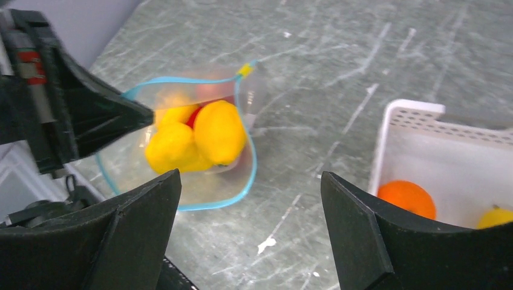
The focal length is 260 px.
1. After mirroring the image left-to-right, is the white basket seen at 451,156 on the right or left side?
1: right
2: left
2
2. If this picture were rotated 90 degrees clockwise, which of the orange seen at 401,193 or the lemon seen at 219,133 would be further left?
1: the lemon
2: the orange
2
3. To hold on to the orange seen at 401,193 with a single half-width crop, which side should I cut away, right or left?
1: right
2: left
2
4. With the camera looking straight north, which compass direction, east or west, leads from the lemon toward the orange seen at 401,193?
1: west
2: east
2
